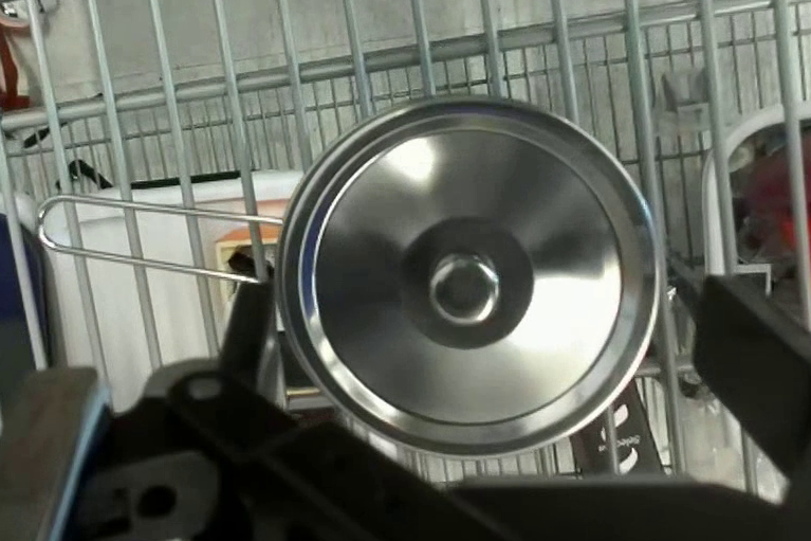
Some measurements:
Find the distance between the lid at [394, 343] and the camera. Measure in inches. Round it.
9 inches
I'm about to grab the lid at [394, 343]. How wide is it in inches? Round it.
4 inches
What's the range from the camera to the small knob at [464, 290] in inches? Round it.
9 inches
What's the straight distance from the small knob at [464, 290] over to the lid at [394, 343] in inches? Round it.
1 inch
